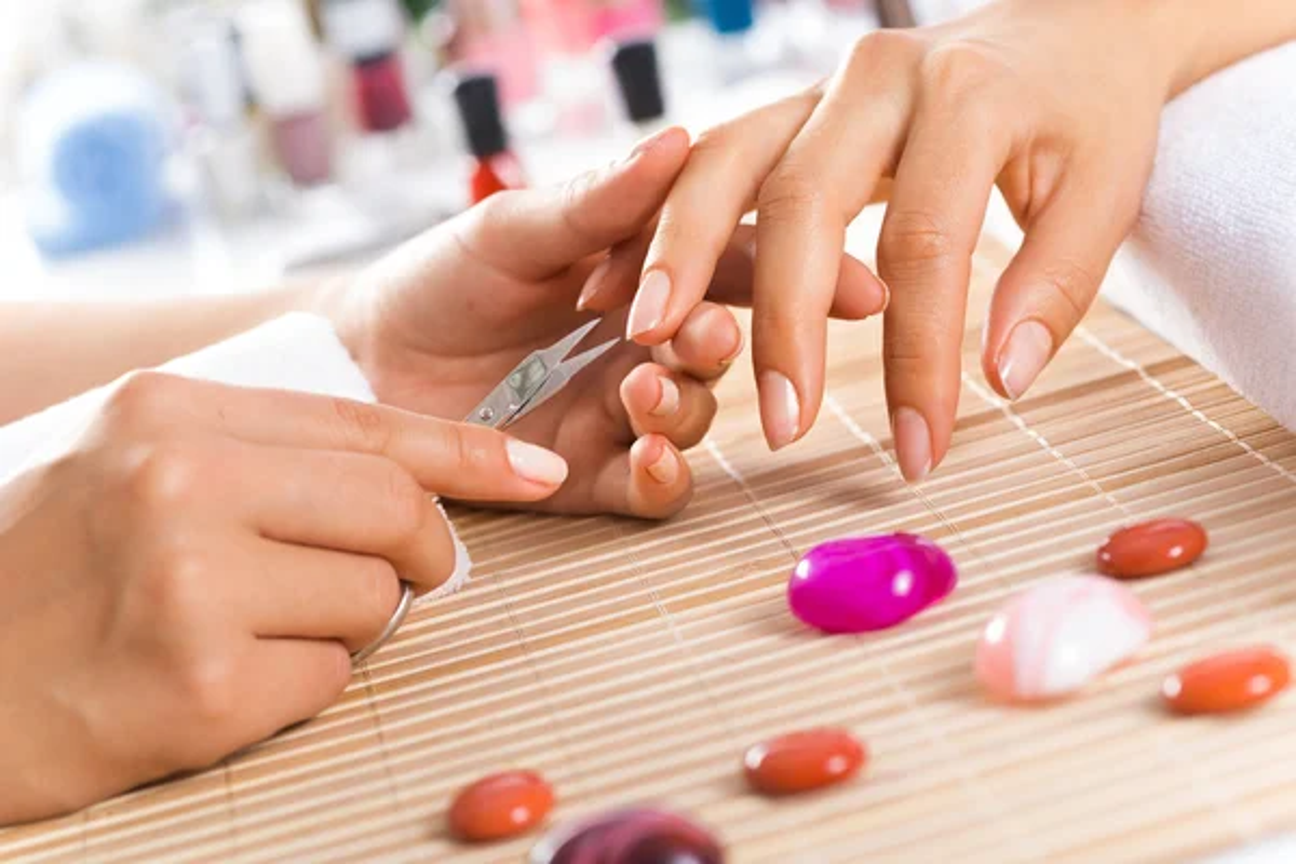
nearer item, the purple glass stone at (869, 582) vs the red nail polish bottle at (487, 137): The purple glass stone
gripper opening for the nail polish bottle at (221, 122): 2.4 centimeters
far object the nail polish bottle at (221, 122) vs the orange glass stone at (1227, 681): The nail polish bottle
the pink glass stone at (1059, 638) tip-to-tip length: 3.5 centimeters
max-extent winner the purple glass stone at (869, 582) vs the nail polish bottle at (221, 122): The nail polish bottle
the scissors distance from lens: 64.3 centimeters
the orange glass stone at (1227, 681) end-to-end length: 2.4 centimeters
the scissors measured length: 10.0 centimeters
